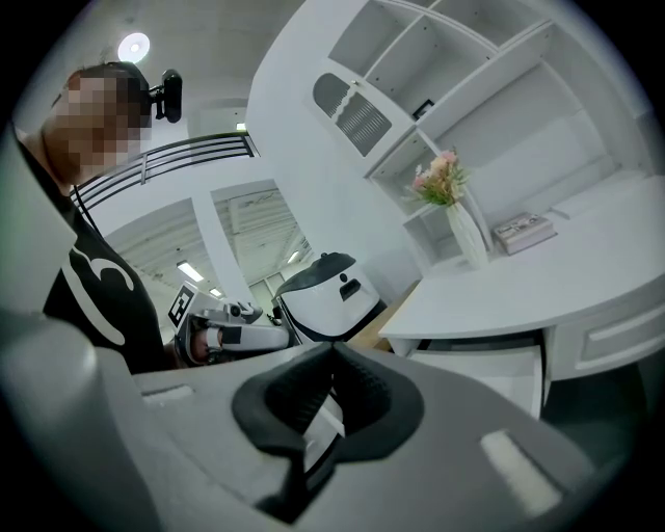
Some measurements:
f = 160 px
Give me the depth of the spot at pixel column 448, row 257. -> Its depth is about 64.8 cm.
The spot at pixel column 379, row 168 closer than the spot at pixel column 306, row 162? -> Yes
depth of the spot at pixel column 317, row 280 -> 86.7 cm or so.
